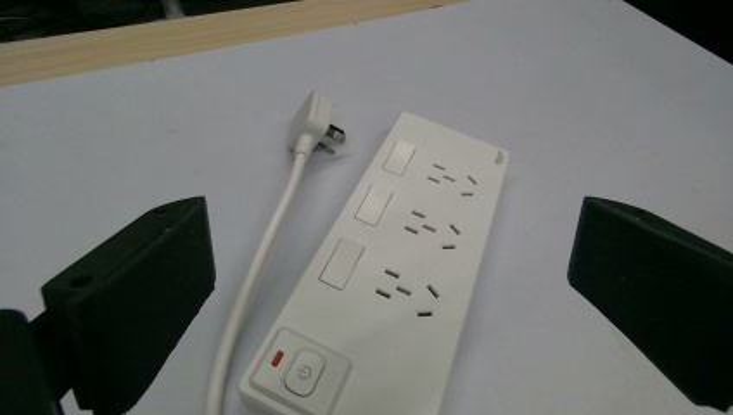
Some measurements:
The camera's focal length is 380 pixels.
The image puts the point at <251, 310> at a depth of 0.205 meters.
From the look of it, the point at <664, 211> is 0.290 meters from the camera.
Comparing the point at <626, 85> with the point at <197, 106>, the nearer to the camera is the point at <197, 106>.
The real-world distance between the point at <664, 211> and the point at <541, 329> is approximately 0.162 meters.
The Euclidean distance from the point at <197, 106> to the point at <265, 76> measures 0.064 meters.
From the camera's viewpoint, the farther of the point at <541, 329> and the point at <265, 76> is the point at <265, 76>.
